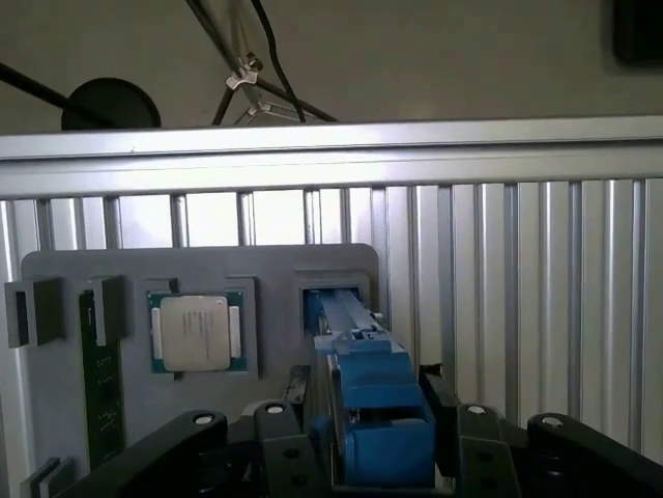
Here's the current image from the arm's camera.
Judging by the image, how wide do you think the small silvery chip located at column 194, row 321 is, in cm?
~3.7 cm
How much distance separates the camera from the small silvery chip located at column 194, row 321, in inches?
~8.8 in
